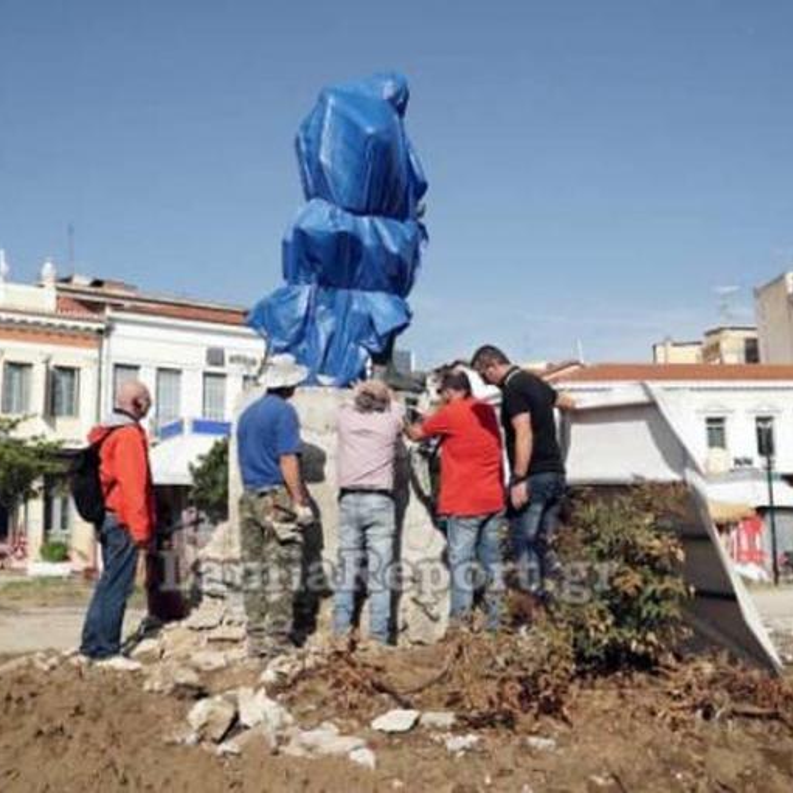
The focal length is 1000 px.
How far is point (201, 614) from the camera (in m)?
6.719
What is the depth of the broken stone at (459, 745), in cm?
425.8
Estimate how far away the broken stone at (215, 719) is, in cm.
442.6
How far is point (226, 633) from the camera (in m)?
6.613
